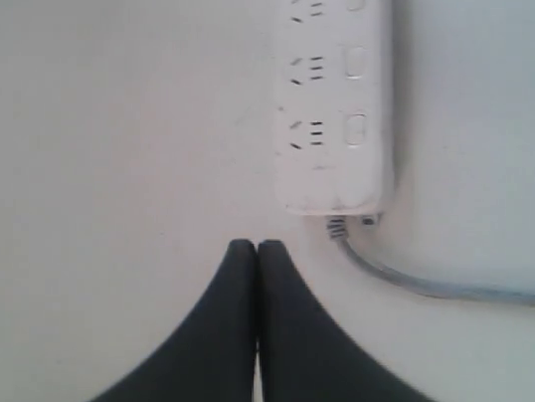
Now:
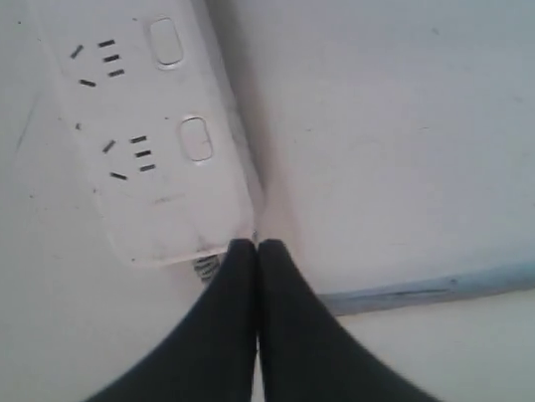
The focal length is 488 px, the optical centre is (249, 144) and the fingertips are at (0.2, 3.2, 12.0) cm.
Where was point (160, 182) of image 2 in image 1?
[321, 154]
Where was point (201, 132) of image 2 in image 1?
[360, 125]
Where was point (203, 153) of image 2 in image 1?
[357, 140]
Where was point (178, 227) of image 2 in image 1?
[324, 188]
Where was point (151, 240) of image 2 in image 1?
[303, 194]
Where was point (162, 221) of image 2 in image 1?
[314, 182]
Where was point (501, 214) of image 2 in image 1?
out of view
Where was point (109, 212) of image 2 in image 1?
[281, 169]
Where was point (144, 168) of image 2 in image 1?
[314, 143]
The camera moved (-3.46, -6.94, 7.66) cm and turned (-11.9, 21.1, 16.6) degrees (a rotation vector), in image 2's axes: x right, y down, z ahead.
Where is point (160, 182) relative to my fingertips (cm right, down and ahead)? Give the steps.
In image 1: (321, 154)
Lens distortion: small
Corrected for the turn = (321, 154) rotated by (11.9, -21.1, -16.6) degrees = (125, 56)
Shift in y = 56 - 182 = -126 px
Pixels from centre = 56 - 144 = -88 px
Depth = (focal length * move down - pixels from centre * move ahead) / shift = (488 * (-6.94) - (-88) * 7.66) / (-126) = (-3386.72 - (-674.08)) / (-126) = -2712.64 / (-126) = 21.5 cm
Right of the camera = (x - centre x) * depth / focal length = (160 - 249) * 21.5 / 488 = -3.9 cm
Down from the camera = (y - centre y) * depth / focal length = (182 - 144) * 21.5 / 488 = 1.7 cm
Offset = (right, down, depth) - fingertips = (-3.9, 1.7, 21.5) - (0.2, 3.2, 12.0) = (-4.1, -1.5, 9.5) cm
Between the fingers? no
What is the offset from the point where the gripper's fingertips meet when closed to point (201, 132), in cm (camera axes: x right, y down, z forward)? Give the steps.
In image 1: (360, 125)
Lens distortion: small
Corrected for the turn = (360, 125) rotated by (11.9, -21.1, -16.6) degrees = (155, 17)
Shift in y = 17 - 132 = -115 px
Pixels from centre = 17 - 144 = -127 px
Depth = (focal length * move down - pixels from centre * move ahead) / shift = (488 * (-6.94) - (-127) * 7.66) / (-115) = (-3386.72 - (-972.82)) / (-115) = -2413.9 / (-115) = 21.0 cm
Right of the camera = (x - centre x) * depth / focal length = (201 - 249) * 21.0 / 488 = -2.1 cm
Down from the camera = (y - centre y) * depth / focal length = (132 - 144) * 21.0 / 488 = -0.5 cm
Offset = (right, down, depth) - fingertips = (-2.1, -0.5, 21.0) - (0.2, 3.2, 12.0) = (-2.3, -3.7, 9.0) cm
Between the fingers? no
